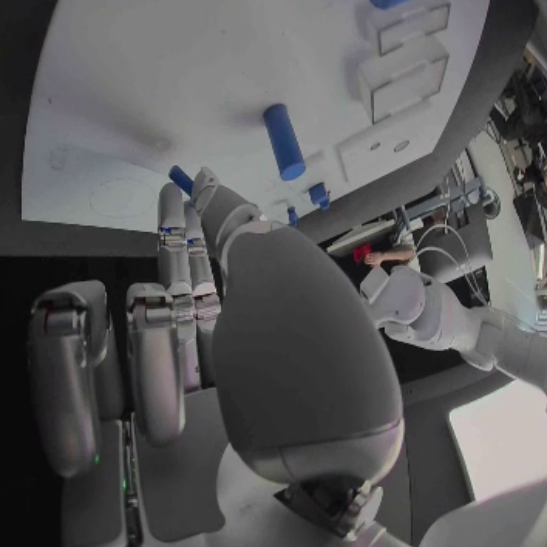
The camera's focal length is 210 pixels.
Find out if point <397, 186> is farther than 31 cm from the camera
yes

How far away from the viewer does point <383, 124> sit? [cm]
17.7 cm

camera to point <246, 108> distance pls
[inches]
4.2 in

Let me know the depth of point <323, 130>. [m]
0.169 m

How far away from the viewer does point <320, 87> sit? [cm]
12.1 cm

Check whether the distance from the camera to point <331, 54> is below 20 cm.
yes

